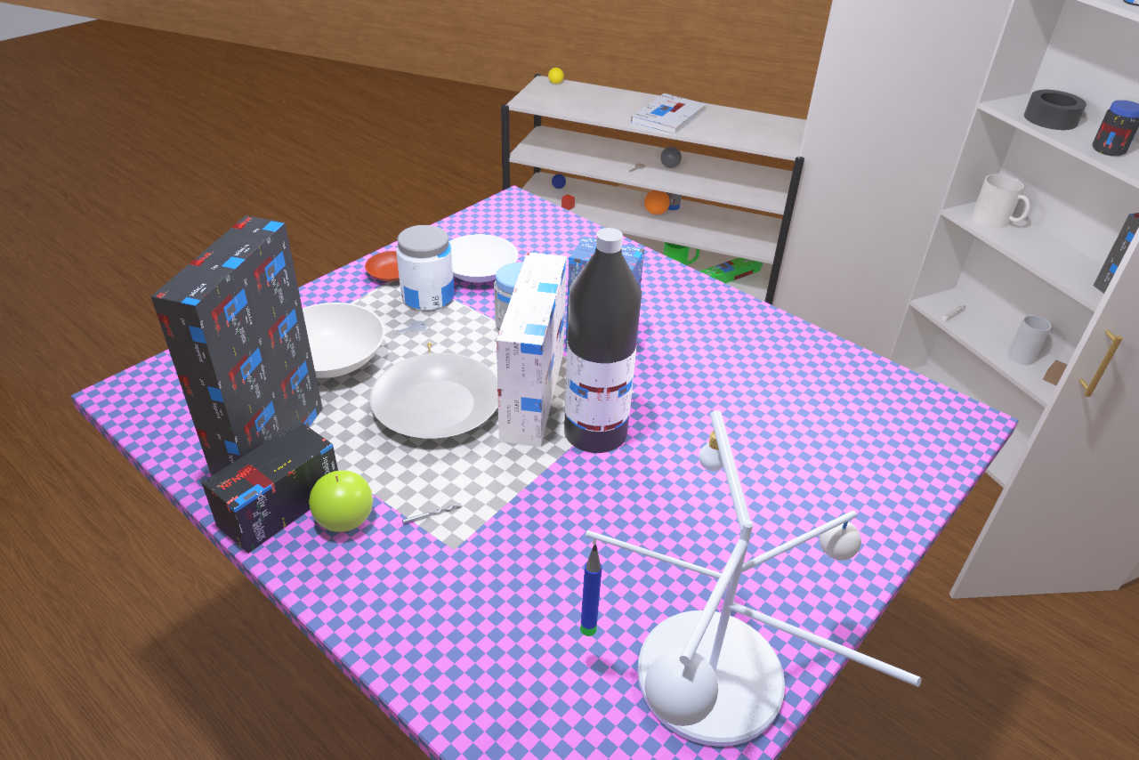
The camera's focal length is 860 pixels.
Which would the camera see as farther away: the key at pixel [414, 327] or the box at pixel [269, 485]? the key
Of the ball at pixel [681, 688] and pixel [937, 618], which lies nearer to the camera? the ball at pixel [681, 688]
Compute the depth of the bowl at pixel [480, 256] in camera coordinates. about 1.52 metres
